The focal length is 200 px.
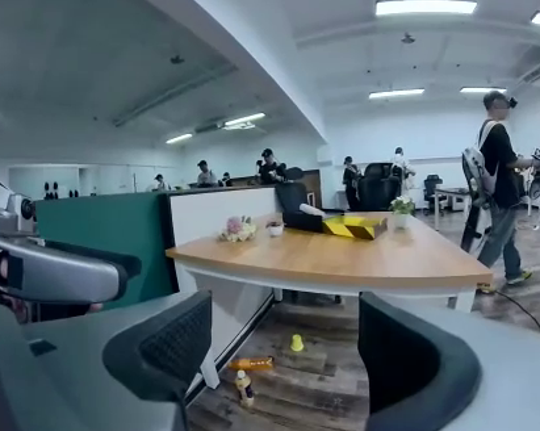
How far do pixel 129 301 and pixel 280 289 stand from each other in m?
1.198

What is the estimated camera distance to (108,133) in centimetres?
447.6

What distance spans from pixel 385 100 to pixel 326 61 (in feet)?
7.318

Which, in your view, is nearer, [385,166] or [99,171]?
[385,166]

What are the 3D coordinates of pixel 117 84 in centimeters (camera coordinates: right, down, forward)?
(-320.0, -261.6, 304.5)

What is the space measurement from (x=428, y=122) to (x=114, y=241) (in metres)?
6.155

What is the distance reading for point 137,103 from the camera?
3.975 metres

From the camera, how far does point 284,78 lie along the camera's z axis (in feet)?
7.209

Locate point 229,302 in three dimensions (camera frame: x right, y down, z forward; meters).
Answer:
(-0.229, 0.492, 1.074)

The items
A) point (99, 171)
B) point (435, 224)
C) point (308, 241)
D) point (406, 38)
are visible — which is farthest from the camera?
point (99, 171)

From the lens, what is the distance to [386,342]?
0.200 feet

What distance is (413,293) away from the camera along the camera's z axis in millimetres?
396

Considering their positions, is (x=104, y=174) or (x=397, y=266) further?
(x=104, y=174)

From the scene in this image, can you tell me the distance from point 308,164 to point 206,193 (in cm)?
502.3

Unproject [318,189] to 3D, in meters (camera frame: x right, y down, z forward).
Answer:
(1.404, -0.732, 5.592)

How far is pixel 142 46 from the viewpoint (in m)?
2.182

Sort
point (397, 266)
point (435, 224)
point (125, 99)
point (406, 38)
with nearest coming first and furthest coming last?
point (397, 266), point (406, 38), point (435, 224), point (125, 99)

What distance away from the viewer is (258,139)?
5887 mm

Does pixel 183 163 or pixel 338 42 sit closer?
pixel 338 42

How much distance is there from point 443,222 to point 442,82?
11.354 feet

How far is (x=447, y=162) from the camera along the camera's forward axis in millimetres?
3860

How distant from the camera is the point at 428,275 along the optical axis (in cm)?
37.7

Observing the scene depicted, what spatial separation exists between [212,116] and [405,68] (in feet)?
17.008
